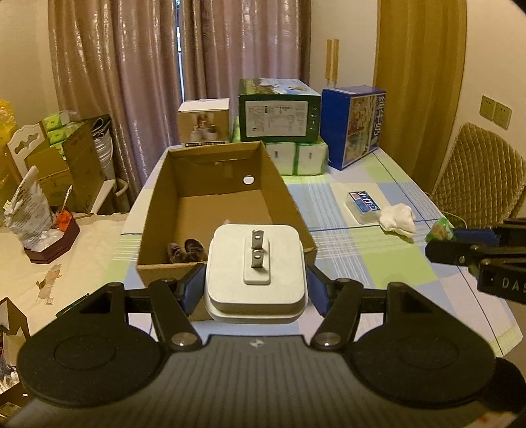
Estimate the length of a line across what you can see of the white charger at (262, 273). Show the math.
True size ≈ 5.5 cm
Edge pixels: (206, 273), (305, 274)
Size in pixels = sqrt((305 - 206)^2 + (274 - 273)^2) = 99 px
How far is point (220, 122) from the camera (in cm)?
59.4
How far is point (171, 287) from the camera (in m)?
0.099
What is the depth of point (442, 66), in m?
0.660
